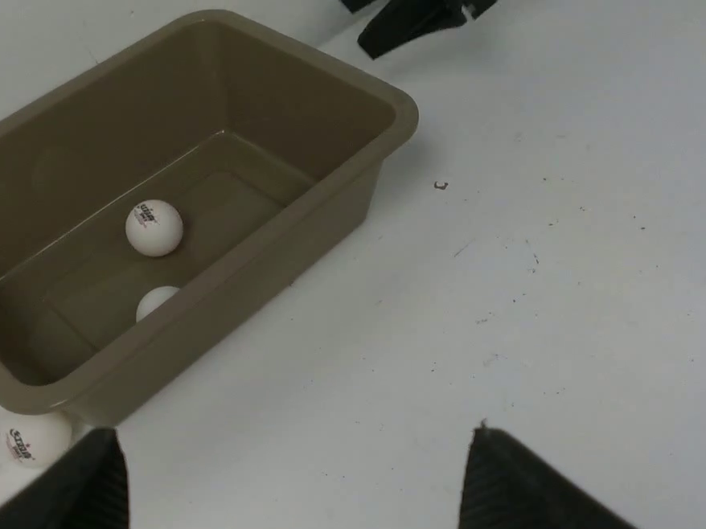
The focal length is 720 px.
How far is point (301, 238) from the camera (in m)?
0.454
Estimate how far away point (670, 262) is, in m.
0.498
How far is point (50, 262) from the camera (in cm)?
53.5
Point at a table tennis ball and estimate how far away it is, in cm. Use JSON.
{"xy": [152, 222], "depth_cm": 51.3}
